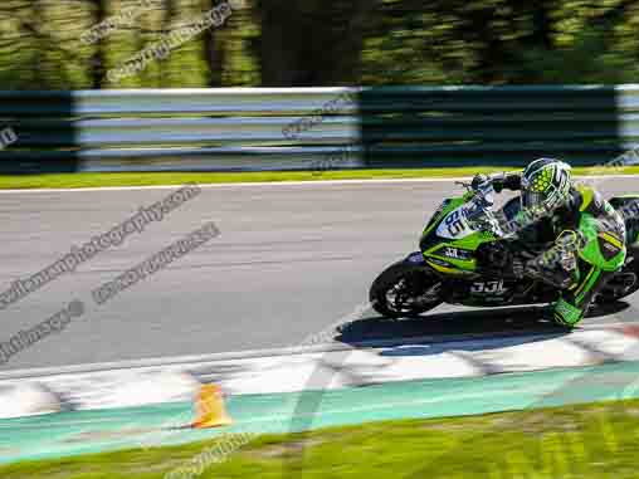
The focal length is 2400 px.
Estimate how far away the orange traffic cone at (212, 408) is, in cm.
1286.7
